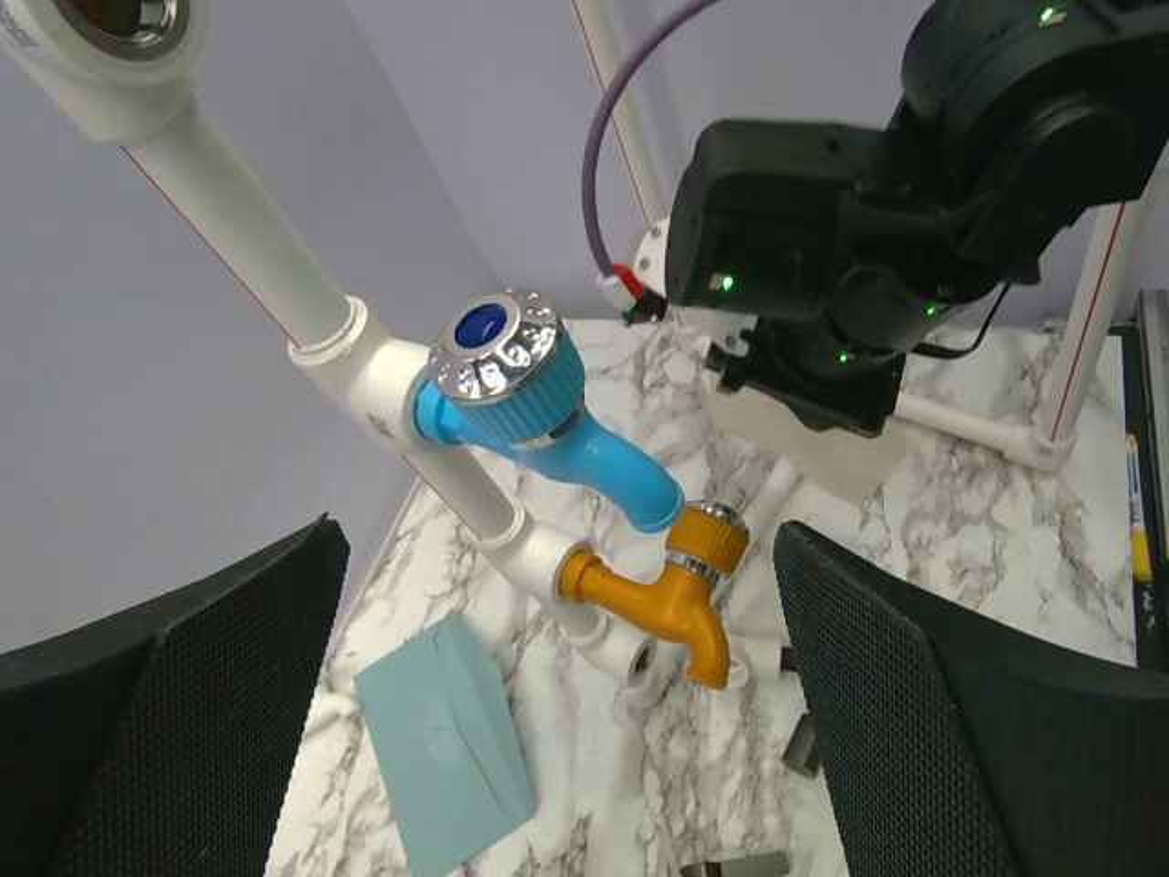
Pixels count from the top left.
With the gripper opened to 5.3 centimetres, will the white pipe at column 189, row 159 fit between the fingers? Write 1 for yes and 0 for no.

1

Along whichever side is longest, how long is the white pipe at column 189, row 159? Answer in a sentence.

The object referred to as the white pipe at column 189, row 159 is roughly 8.3 centimetres long.

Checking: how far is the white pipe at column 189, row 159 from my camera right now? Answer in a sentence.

From the viewpoint of this photo, the white pipe at column 189, row 159 is 19.7 centimetres away.

